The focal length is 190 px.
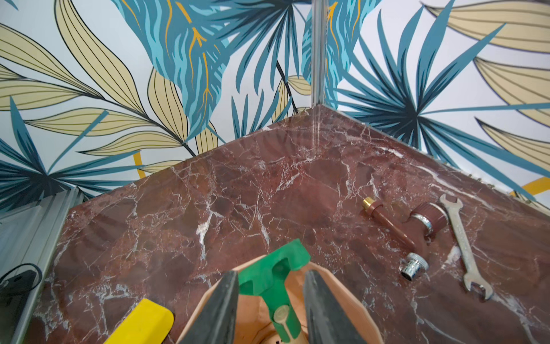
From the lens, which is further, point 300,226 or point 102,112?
point 102,112

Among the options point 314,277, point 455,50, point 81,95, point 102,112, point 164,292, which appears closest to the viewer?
point 314,277

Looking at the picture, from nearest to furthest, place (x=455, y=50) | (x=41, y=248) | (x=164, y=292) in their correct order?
(x=164, y=292)
(x=455, y=50)
(x=41, y=248)

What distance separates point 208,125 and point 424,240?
53.1cm

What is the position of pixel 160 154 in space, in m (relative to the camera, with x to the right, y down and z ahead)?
(-0.303, -0.039, 0.534)

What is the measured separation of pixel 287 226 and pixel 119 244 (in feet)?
0.979

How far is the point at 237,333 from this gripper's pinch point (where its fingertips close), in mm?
127

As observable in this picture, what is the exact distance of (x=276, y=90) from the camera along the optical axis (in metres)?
0.606

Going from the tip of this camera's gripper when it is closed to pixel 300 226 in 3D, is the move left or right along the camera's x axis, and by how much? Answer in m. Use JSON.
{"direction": "right", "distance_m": 0.050}

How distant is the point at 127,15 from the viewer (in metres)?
0.372

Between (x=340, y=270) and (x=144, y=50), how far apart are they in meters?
0.535

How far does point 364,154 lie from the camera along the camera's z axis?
17.01 inches

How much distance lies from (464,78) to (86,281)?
0.700 metres

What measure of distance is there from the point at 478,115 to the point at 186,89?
23.65 inches

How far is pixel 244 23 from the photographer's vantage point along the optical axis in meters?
0.472

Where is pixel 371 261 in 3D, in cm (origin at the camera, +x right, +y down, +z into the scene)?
(14.1, 12.0, 26.8)

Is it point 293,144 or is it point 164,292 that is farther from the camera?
point 293,144

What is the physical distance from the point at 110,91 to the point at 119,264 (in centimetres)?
33.4

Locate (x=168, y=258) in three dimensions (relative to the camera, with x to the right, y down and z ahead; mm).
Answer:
(-165, 135, 312)

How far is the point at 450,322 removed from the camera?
0.699ft

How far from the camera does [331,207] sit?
1.119 ft

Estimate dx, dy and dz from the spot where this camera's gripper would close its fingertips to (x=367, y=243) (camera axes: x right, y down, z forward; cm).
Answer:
(14.5, 5.2, 19.2)

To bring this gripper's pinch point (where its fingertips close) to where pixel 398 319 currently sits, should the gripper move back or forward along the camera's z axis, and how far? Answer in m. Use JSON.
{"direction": "forward", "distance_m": 0.125}

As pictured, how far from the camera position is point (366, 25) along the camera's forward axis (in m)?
0.451

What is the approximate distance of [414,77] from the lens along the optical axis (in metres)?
0.401

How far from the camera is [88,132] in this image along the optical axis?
43.5 centimetres
